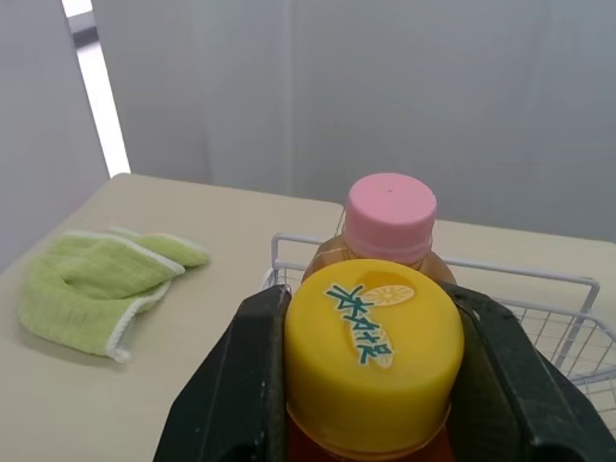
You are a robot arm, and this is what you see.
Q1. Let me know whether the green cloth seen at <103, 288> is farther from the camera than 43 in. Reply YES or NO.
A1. NO

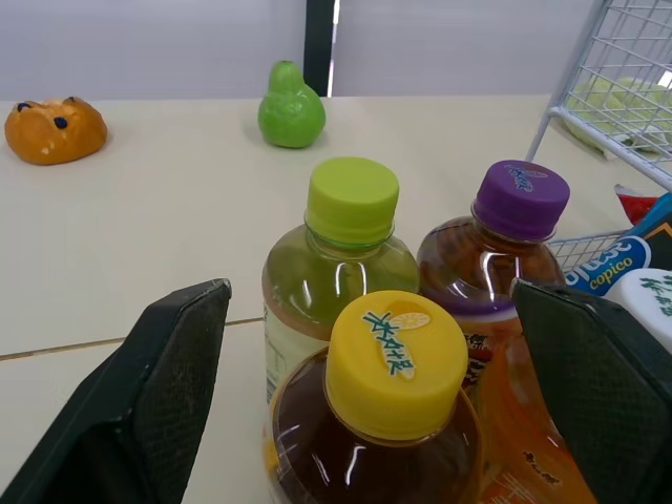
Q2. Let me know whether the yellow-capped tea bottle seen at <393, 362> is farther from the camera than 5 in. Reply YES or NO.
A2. NO

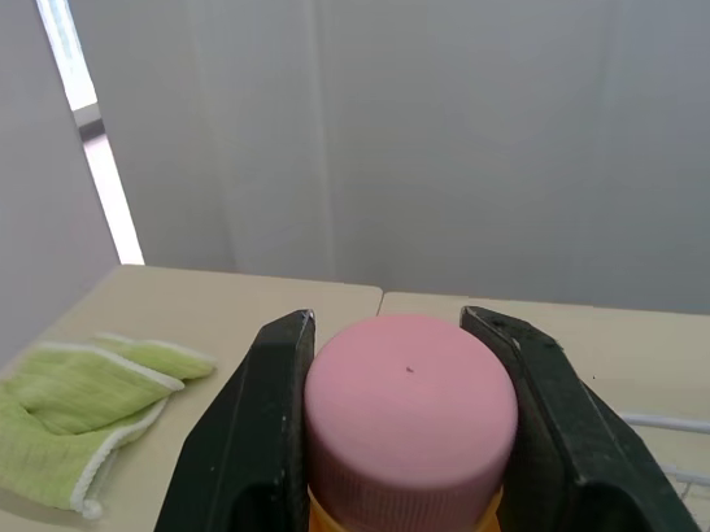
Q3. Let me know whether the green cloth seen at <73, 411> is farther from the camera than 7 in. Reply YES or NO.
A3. YES

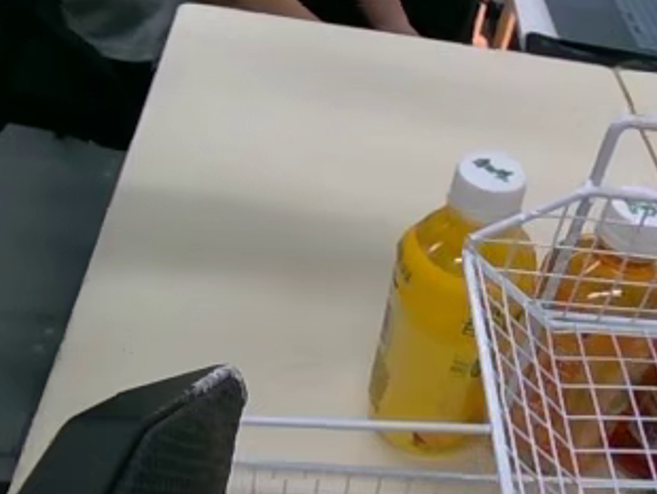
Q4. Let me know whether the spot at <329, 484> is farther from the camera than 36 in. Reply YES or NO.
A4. NO

